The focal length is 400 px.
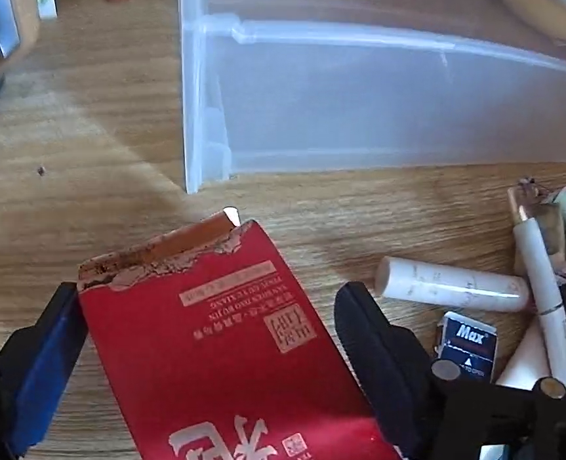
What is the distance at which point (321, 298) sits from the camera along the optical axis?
0.147 m

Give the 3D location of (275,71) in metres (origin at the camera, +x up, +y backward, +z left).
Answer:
(0.046, -0.113, 0.001)

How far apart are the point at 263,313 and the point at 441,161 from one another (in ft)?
0.435

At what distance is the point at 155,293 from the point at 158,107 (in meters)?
0.114

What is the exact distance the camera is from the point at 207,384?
0.086 meters

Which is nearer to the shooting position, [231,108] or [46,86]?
[231,108]

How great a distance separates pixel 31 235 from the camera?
13.5cm

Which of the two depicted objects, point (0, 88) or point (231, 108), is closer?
point (231, 108)

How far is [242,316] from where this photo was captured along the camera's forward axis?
0.096 metres

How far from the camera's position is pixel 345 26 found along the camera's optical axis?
10.6cm

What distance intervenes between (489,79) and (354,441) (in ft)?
0.428

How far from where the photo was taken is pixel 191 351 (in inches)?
3.51

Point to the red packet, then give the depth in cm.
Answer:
(246, 390), 8.7 cm

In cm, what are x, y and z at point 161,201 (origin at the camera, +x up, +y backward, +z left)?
(1.1, -15.4, 4.8)

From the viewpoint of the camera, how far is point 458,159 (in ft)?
0.615

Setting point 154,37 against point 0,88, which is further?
point 154,37

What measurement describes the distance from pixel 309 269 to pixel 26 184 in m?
0.122

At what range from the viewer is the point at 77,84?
176 mm
